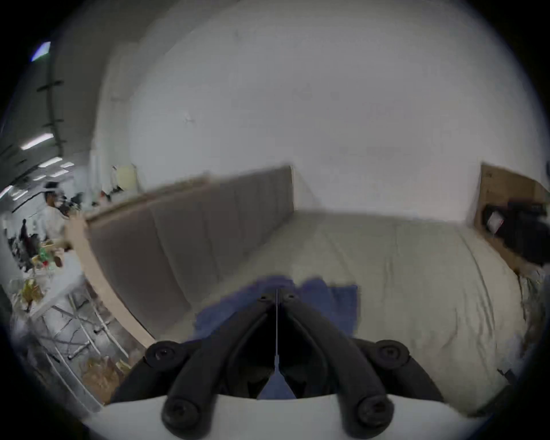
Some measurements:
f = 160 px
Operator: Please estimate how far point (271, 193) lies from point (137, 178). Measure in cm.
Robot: Approx. 320.3 centimetres
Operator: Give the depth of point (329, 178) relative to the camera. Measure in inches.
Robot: Approx. 41.7 inches
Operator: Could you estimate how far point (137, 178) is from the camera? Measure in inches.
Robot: Approx. 94.3 inches
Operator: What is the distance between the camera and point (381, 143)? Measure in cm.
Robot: Approx. 81.6 centimetres
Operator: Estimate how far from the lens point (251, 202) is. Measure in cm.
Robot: Approx. 70.3 centimetres
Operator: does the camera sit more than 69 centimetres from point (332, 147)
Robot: Yes
